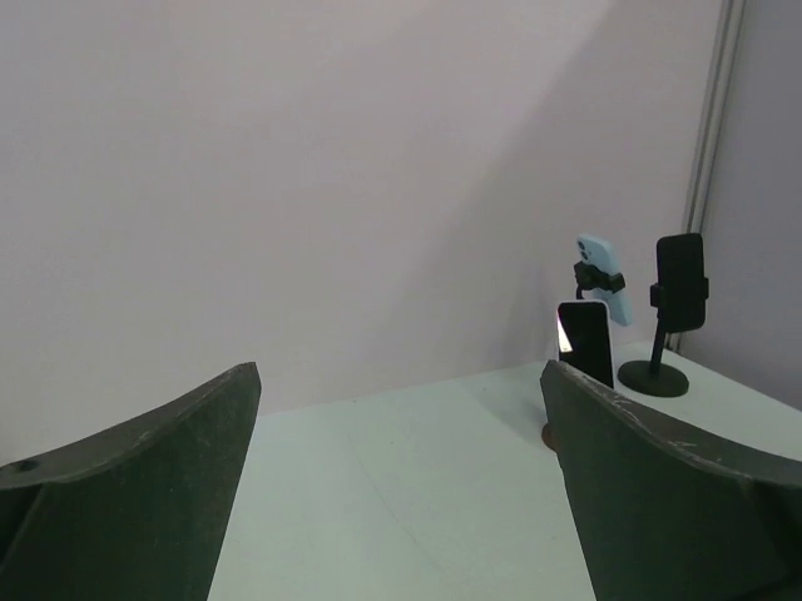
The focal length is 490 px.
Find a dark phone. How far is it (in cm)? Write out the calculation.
Location: (681, 253)
Edges: (681, 234), (683, 331)
Apparent span = sqrt((683 - 681)^2 + (331 - 234)^2) = 97 px
Actual span ≈ 15.0 cm
Depth = focal length * actual span / apparent span = 490 * 15.0 / 97 = 75.8 cm
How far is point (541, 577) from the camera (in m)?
0.47
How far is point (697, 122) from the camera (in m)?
0.91
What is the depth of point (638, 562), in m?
0.09
